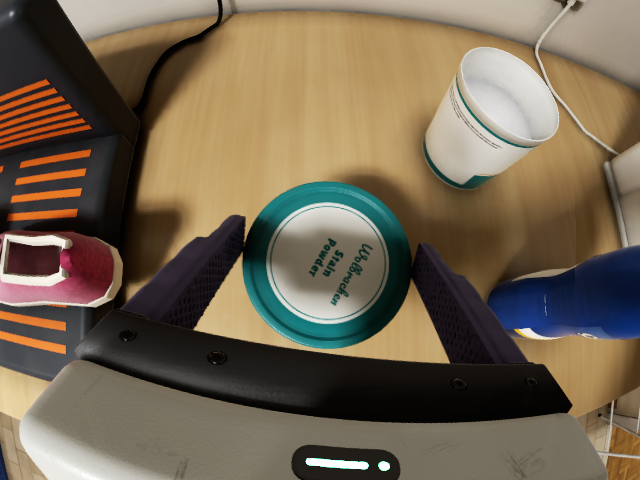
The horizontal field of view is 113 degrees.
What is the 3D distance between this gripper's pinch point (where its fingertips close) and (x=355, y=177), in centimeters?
14.5

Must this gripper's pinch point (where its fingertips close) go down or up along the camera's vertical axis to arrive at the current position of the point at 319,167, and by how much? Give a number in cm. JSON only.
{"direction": "up", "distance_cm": 7.9}

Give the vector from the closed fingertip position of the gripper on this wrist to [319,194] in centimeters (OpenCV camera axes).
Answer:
(-0.7, -3.5, 0.8)

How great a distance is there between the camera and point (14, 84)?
16.9 cm

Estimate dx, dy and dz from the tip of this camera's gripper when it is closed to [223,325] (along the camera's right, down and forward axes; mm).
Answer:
(-97, 76, 82)

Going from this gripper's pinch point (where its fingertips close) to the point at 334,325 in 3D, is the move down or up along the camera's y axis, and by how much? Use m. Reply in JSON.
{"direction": "down", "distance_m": 0.048}

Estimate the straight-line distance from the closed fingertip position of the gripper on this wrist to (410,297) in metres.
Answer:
0.136

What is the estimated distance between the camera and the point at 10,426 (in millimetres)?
910

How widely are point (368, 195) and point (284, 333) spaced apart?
10.5cm

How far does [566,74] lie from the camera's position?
0.408m

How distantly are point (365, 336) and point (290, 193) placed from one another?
10.4 cm

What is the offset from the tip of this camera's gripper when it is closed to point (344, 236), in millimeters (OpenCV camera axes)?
(9, -6, 2)

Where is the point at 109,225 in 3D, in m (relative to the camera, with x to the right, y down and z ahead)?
(-0.209, -0.014, 0.276)

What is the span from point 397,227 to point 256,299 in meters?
0.102

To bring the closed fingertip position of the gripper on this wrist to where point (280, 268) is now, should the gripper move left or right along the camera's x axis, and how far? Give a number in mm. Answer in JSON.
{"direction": "left", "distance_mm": 32}

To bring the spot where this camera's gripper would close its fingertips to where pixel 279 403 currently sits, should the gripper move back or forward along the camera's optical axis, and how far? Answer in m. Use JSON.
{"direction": "back", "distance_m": 0.148}

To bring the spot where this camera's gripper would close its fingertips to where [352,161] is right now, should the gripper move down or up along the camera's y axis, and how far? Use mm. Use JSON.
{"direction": "up", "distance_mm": 87}

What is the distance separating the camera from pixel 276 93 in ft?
1.160

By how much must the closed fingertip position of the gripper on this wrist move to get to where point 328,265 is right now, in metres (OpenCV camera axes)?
(-0.001, 0.012, -0.004)

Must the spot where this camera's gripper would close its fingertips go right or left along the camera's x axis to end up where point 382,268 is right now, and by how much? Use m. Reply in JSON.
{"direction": "right", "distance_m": 0.033}
